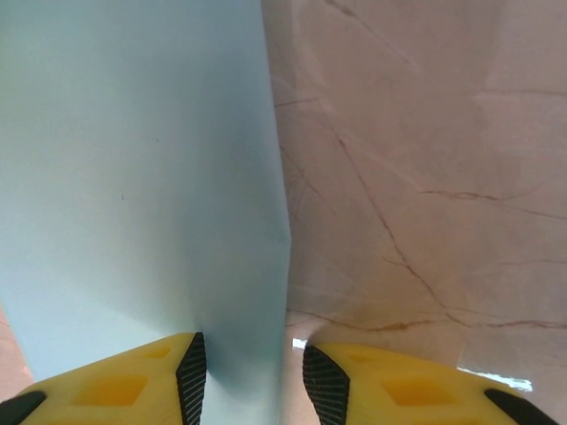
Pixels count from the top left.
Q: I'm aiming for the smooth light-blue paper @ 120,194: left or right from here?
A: Left
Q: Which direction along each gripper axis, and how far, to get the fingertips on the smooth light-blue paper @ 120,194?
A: Left by 3.1 cm, up by 4.0 cm, forward by 0.6 cm
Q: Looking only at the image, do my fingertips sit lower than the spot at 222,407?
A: No
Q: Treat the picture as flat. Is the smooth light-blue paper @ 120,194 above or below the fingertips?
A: Above
